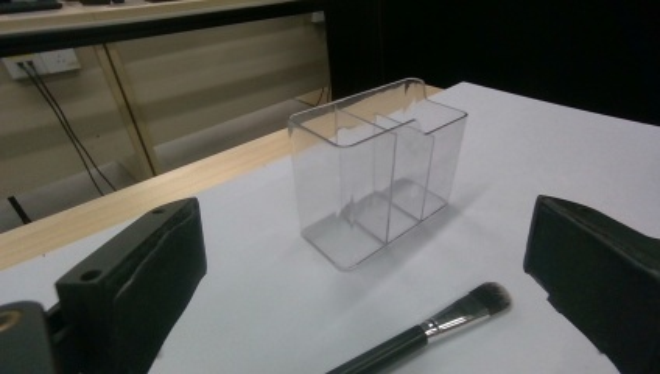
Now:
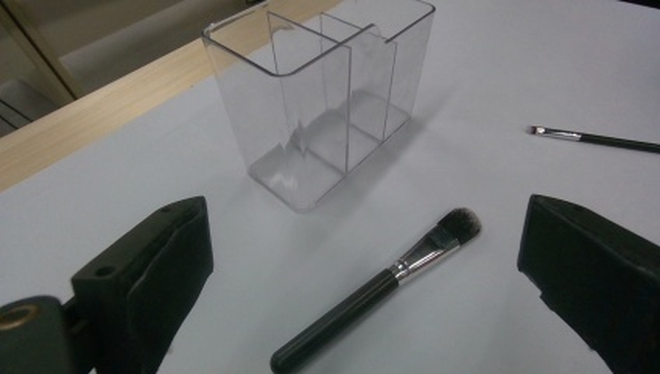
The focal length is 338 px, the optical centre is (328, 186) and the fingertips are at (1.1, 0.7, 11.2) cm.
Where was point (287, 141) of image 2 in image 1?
[339, 211]
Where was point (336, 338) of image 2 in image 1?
out of view
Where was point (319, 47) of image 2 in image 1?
[372, 135]
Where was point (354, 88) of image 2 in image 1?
[397, 176]
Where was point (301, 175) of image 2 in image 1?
[347, 239]
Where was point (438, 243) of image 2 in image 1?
[468, 310]
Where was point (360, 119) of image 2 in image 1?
[401, 200]
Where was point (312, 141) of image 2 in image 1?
[359, 215]
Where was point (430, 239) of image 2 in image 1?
[460, 305]
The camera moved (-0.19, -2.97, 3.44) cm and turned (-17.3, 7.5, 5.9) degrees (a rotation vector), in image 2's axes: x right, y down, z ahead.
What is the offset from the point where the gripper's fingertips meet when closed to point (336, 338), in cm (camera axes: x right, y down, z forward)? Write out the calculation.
Same point in image 1: out of view, so can't triangulate
Depth by eye ≈ 16.6 cm
Right of the camera = (x - centre x) * depth / focal length = (336 - 328) * 16.6 / 338 = 0.4 cm
Down from the camera = (y - centre y) * depth / focal length = (338 - 186) * 16.6 / 338 = 7.5 cm
Offset = (right, down, depth) - fingertips = (0.4, 7.5, 16.6) - (1.1, 0.7, 11.2) = (-0.7, 6.8, 5.4) cm
Would closing now pinch that exact spot? no
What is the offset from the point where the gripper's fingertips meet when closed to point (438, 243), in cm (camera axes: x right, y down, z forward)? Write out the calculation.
Same point in image 1: (468, 310)
Lens distortion: small
Corrected for the turn = (468, 310) rotated by (17.3, -7.5, -5.9) degrees = (418, 189)
Shift in y = 189 - 243 = -54 px
Pixels from centre = 189 - 186 = 3 px
Depth = (focal length * move down - pixels from centre * move ahead) / shift = (338 * (-2.97) - 3 * 3.44) / (-54) = (-1003.86 - 10.32) / (-54) = -1014.18 / (-54) = 18.8 cm
Right of the camera = (x - centre x) * depth / focal length = (438 - 328) * 18.8 / 338 = 6.1 cm
Down from the camera = (y - centre y) * depth / focal length = (243 - 186) * 18.8 / 338 = 3.2 cm
Offset = (right, down, depth) - fingertips = (6.1, 3.2, 18.8) - (1.1, 0.7, 11.2) = (5.0, 2.5, 7.6) cm
Would closing now pinch that exact spot? no
